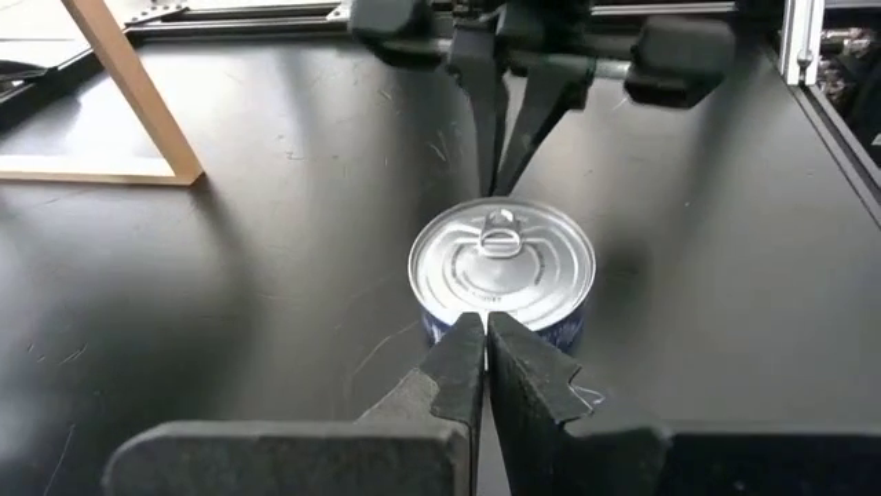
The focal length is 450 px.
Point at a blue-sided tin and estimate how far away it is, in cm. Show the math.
Position in the image: (503, 259)
Endpoints: (409, 267), (593, 275)
Size in pixels = √((593 − 409)² + (275 − 267)²) = 184 px
Physical size ≈ 8.2 cm
Depth = focal length × physical size / size in pixels = 450 × 8.2 / 184 = 20.1 cm
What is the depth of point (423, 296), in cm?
19.5
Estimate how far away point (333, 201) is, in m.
0.304
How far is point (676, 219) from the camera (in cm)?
25.9
